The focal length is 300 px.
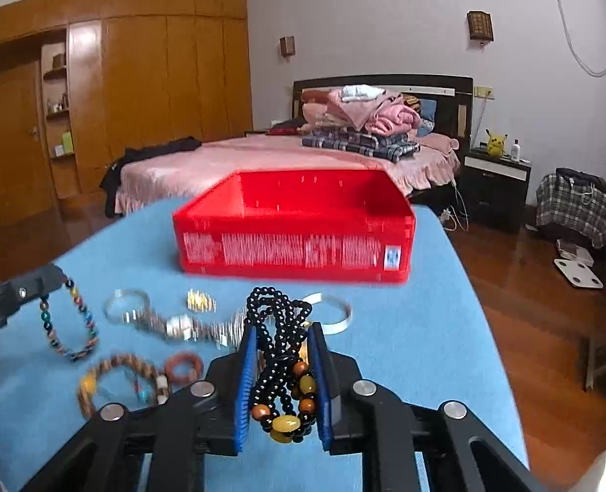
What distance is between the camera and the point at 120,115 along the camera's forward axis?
2.55 metres

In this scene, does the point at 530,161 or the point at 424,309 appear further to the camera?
the point at 530,161

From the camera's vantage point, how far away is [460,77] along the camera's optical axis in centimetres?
185.3

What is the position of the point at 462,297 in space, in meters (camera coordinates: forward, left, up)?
(0.261, -0.157, -0.049)

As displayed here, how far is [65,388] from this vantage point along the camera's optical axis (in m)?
0.15

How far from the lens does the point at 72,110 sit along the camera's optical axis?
83.89 inches

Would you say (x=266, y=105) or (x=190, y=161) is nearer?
(x=190, y=161)

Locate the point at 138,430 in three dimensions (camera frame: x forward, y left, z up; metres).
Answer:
(0.056, 0.040, -0.046)

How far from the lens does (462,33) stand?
1681 mm

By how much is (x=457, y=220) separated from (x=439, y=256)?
68.87 inches

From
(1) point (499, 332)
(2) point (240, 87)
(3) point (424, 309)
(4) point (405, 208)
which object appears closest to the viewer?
(3) point (424, 309)

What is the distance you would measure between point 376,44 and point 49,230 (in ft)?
11.42

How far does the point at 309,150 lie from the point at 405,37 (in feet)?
5.37

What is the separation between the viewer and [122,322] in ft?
0.77

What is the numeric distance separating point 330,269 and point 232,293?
0.320 feet

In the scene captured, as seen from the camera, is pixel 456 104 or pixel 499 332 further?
pixel 456 104

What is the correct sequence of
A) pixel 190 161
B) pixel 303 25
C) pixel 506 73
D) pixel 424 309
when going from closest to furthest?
1. pixel 424 309
2. pixel 190 161
3. pixel 506 73
4. pixel 303 25

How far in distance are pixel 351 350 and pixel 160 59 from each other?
363.8cm

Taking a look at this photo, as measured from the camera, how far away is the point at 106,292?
0.914 ft

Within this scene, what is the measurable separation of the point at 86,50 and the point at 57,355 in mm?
3407

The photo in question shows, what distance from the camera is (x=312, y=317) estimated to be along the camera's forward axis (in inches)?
9.74

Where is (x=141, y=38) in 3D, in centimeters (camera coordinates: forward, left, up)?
(235.8, 171.1, 231.6)

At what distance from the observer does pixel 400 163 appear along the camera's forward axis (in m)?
1.42
